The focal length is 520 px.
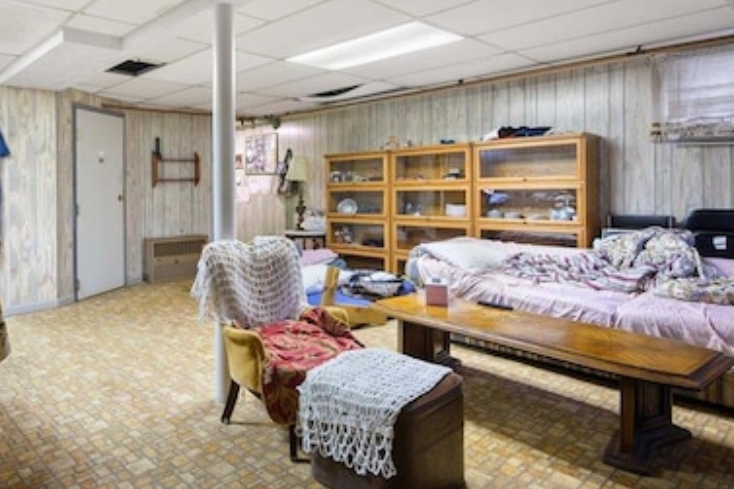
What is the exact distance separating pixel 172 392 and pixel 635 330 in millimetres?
2676

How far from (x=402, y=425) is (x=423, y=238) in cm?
431

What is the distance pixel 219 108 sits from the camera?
279 centimetres

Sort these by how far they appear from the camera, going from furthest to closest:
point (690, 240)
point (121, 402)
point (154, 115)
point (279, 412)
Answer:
point (154, 115) → point (690, 240) → point (121, 402) → point (279, 412)

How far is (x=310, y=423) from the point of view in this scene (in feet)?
6.96

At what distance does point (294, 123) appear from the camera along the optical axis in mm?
7267

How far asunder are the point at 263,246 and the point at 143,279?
13.8ft

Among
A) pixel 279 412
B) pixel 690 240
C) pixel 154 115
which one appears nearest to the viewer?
pixel 279 412

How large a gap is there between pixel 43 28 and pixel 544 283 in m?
3.90

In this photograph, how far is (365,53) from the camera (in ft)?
14.4

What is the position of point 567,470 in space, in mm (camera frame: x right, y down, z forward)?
(815, 954, 2518)

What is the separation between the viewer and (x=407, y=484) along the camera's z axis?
1997mm

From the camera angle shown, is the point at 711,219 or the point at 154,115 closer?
the point at 711,219

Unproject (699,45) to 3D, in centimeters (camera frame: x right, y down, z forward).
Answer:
(250, -156, 452)

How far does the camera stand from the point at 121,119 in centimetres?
573

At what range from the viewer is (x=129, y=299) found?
533cm

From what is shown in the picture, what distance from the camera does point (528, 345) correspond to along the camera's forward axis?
2.67 metres

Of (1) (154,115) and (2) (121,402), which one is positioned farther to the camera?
(1) (154,115)

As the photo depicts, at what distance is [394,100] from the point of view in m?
6.30

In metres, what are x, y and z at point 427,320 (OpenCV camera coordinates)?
(0.30, 0.41, 3.04)

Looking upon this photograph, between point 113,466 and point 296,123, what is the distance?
5735 mm

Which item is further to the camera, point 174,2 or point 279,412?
point 174,2

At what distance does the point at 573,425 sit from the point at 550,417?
11 centimetres
